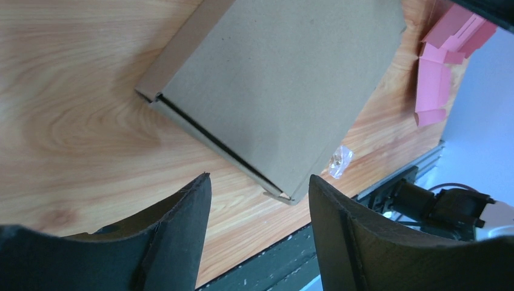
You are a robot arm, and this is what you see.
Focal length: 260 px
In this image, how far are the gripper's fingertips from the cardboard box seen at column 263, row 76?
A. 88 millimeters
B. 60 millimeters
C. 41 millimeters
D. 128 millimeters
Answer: B. 60 millimeters
